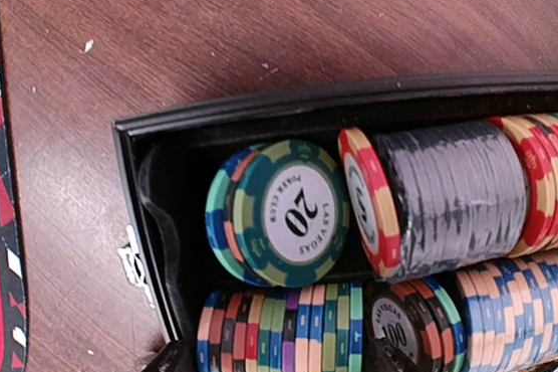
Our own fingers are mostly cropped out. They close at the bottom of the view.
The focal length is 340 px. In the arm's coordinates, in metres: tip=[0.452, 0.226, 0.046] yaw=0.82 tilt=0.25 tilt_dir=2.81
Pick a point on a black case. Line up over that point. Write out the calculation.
Black case: pixel (173, 150)
Where the gripper would land: (280, 358)
Error right in the picture ≈ -0.030 m
Error up in the picture ≈ 0.061 m
Picture right, in the arm's axes = (cos(yaw), sin(yaw)) = (cos(0.82), sin(0.82)) = (0.682, 0.731)
Picture up, in the arm's axes = (-sin(yaw), cos(yaw)) = (-0.731, 0.682)
Move = error right × picture right + error up × picture up = -0.030 × (0.682, 0.731) + 0.061 × (-0.731, 0.682) = (-0.065, 0.020) m
Target = tip + move = (0.452, 0.226) + (-0.065, 0.020) = (0.387, 0.246) m
Distance to move = √((-0.065)² + 0.020²) = 0.068 m
Lined up before moving (within 0.02 m)? 0.068 ≥ 0.02, so no
